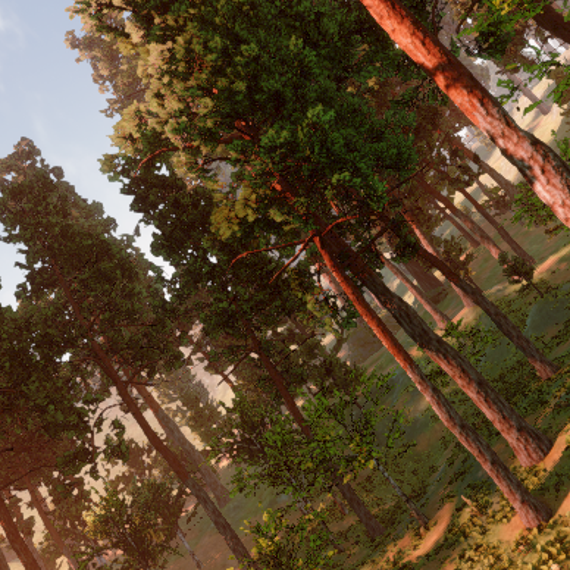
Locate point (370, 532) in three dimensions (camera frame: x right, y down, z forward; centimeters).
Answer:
(436, 1284, 2489)

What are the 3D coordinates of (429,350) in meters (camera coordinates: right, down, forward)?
(5.53, 2.52, 18.73)

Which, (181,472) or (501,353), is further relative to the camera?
(501,353)

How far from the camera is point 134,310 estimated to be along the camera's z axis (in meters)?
29.2

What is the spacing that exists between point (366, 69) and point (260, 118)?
4.40 meters

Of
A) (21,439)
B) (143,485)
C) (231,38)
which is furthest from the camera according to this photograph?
(21,439)

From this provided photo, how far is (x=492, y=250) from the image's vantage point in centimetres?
3931

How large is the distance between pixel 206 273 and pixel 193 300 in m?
30.2

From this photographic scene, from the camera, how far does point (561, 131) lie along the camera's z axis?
211 feet

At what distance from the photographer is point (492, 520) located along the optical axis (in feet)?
56.8

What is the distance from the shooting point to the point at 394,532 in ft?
78.2

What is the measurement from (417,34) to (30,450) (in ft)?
133

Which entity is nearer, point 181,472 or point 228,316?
point 228,316

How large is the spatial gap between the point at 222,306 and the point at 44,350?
1107 centimetres

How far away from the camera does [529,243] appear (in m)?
47.8

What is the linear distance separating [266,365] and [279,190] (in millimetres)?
10876

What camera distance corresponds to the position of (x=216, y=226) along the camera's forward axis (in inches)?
746

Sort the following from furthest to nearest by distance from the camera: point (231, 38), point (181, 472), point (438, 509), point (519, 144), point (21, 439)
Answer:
point (21, 439) > point (181, 472) > point (438, 509) > point (231, 38) > point (519, 144)

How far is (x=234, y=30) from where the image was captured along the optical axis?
15.6m

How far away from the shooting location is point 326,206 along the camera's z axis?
26395 mm

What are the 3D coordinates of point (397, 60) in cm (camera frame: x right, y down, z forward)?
(432, -877, 1874)

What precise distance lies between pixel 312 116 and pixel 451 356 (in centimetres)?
1062
